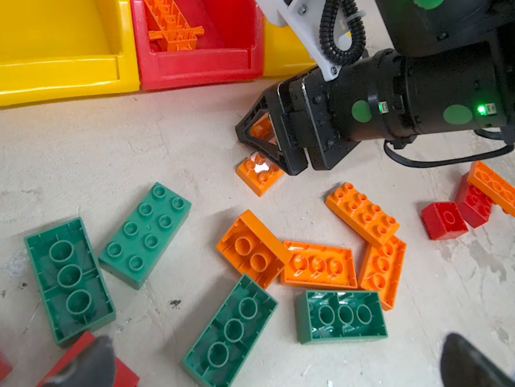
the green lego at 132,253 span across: 3 cm.
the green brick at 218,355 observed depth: 21 cm.
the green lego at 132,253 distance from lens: 22 cm.
